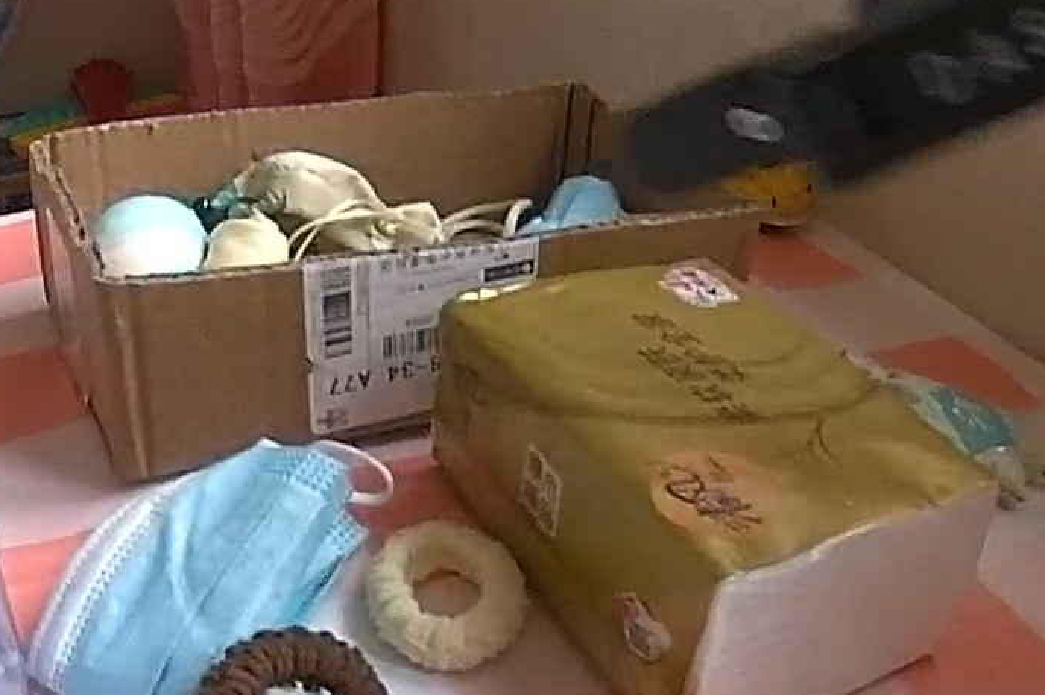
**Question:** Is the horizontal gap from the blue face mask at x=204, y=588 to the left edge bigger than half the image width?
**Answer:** no

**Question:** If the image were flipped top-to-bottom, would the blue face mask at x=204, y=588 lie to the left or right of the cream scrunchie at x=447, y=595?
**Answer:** left

